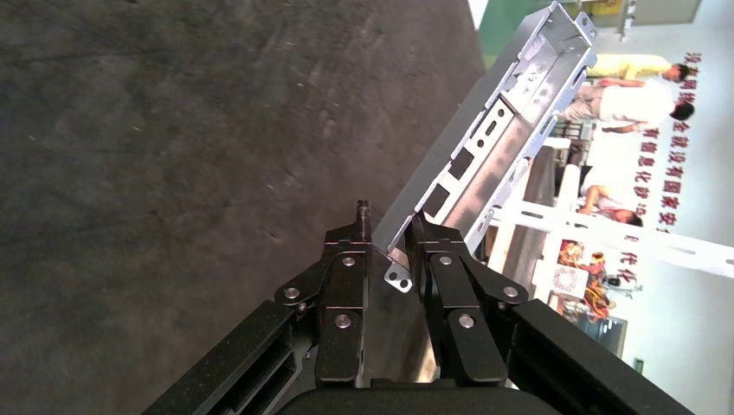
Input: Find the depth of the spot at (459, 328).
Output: 0.095 metres
